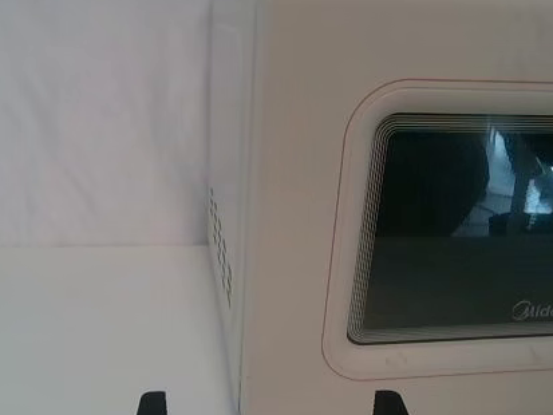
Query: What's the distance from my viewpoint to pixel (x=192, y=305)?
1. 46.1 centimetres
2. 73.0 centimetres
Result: 1
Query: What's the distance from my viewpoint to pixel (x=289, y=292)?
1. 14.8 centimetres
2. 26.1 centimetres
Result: 2
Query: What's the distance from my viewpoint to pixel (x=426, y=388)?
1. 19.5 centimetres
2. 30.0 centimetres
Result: 2
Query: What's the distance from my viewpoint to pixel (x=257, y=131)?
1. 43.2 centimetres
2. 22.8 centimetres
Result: 2
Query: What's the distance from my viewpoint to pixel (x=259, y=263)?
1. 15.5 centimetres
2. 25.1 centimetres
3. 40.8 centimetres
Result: 2
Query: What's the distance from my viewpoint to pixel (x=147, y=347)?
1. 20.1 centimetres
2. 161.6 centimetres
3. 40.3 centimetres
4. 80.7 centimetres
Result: 3
